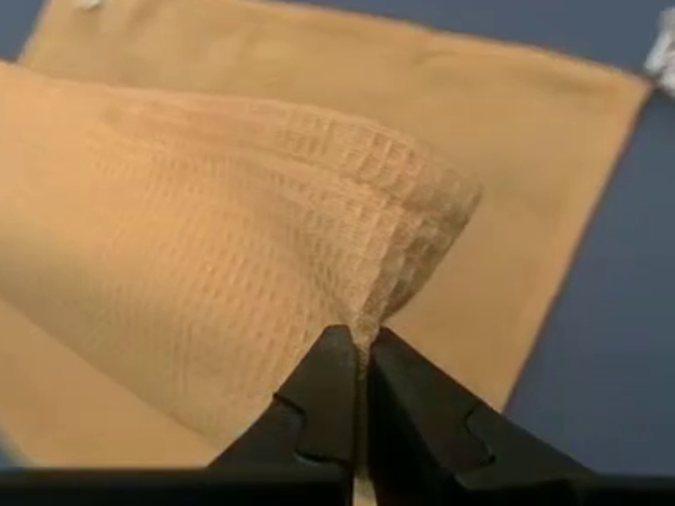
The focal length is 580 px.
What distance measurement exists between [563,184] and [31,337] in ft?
1.20

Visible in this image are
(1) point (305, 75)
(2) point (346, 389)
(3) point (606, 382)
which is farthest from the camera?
(1) point (305, 75)

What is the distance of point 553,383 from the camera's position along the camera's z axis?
0.27 meters

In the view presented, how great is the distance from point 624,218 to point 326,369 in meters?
0.23

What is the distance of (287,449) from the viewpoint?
6.1 cm

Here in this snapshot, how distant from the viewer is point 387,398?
0.08 meters

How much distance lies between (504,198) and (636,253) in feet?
0.21

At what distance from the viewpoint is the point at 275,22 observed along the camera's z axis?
0.38 metres

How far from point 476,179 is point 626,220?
7.2 cm

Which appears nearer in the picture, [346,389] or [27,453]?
[346,389]

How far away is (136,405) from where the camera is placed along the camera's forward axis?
35.7 centimetres

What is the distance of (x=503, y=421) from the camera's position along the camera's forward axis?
70mm

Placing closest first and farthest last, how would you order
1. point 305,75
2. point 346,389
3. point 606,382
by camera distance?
point 346,389, point 606,382, point 305,75

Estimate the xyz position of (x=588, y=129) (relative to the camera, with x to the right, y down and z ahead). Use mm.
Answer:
(122, -60, 285)

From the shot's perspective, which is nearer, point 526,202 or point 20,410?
point 526,202

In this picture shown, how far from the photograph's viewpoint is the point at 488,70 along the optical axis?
31.2 cm

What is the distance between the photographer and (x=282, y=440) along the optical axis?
0.06 metres

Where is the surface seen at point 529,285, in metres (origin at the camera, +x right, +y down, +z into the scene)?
(0.092, 0.016, 0.280)

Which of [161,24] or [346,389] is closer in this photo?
[346,389]

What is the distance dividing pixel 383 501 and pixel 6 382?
0.41 metres

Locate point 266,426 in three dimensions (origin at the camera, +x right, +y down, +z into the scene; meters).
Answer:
(-0.008, 0.020, 0.066)

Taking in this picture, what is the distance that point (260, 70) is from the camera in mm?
376

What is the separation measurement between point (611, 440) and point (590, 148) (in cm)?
13.5
